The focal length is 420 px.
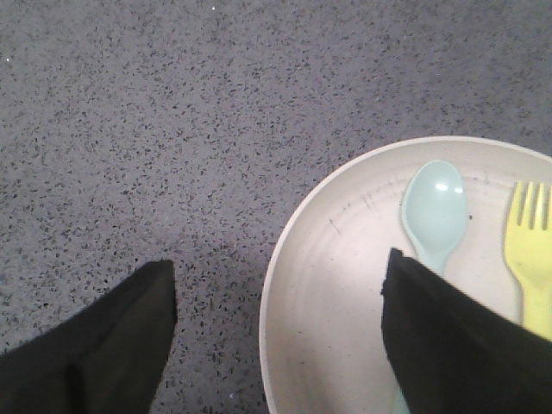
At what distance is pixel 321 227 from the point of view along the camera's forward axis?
0.22 metres

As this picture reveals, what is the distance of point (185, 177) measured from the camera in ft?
0.82

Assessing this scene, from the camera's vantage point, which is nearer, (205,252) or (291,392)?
(291,392)

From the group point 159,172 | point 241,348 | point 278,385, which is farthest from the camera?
point 159,172

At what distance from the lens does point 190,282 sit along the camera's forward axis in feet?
0.73

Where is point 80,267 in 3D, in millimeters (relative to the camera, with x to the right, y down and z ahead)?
(-104, 42, 226)

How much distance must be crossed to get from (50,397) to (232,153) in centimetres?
20.3

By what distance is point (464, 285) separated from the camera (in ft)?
0.70

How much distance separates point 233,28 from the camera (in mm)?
308

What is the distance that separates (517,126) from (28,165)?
0.983ft

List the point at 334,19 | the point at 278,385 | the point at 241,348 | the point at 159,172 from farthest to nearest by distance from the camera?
the point at 334,19 > the point at 159,172 > the point at 241,348 > the point at 278,385

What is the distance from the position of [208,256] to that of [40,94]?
0.16m

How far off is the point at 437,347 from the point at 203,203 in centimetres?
17.5

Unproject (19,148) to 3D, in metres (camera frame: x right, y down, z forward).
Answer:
(-0.158, -0.024, 0.262)

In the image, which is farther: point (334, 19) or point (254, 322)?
point (334, 19)

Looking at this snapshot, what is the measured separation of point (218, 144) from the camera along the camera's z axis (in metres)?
0.26

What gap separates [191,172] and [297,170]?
0.210 feet

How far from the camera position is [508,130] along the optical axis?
26.3cm

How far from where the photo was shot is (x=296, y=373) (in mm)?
192

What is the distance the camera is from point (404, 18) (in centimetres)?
31.0

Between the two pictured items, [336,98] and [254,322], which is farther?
[336,98]

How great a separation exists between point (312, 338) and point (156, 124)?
160 millimetres

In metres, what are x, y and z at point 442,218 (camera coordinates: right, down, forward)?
(0.087, 0.016, 0.222)
